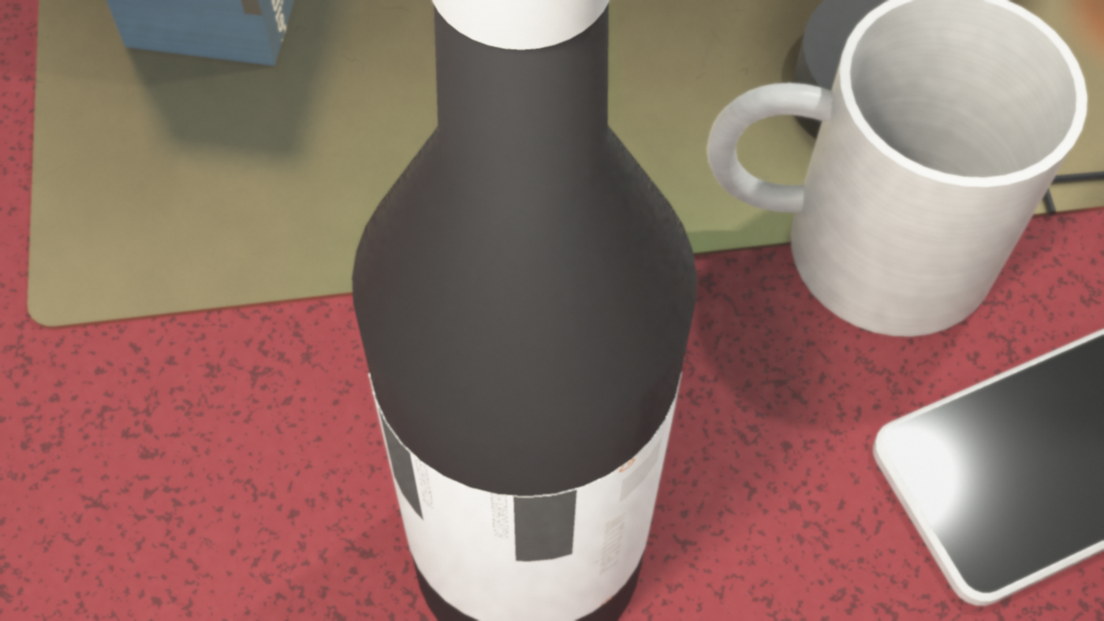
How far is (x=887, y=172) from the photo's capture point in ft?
1.449

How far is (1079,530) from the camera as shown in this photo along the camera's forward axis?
18.82 inches

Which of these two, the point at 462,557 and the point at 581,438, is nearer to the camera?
the point at 581,438

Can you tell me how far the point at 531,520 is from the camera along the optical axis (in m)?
0.345

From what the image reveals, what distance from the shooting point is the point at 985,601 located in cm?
46.9

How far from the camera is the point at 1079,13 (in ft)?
1.932

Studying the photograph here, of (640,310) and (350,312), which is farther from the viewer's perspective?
(350,312)

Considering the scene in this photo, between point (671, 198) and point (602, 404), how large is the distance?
255 millimetres

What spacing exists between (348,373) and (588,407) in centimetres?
22.8

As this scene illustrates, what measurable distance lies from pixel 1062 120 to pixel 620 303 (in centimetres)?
23.6

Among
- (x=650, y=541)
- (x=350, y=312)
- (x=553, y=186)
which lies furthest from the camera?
(x=350, y=312)

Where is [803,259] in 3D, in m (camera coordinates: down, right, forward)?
(-0.018, 0.091, 0.521)

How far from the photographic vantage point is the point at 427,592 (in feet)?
1.478

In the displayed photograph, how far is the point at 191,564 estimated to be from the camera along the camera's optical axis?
47.8 cm

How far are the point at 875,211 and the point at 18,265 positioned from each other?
30.8 cm

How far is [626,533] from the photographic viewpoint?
1.269 feet

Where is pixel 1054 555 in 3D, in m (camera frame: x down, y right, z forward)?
(0.081, 0.165, 0.474)

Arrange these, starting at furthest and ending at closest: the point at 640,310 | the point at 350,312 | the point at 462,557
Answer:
the point at 350,312
the point at 462,557
the point at 640,310

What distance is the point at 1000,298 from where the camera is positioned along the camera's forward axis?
529 millimetres

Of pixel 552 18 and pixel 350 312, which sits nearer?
pixel 552 18

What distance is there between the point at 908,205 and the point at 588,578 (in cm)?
15.5

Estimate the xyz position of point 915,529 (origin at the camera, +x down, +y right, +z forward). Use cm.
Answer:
(7.4, 12.3, 48.6)

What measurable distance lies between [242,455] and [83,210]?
0.119 meters
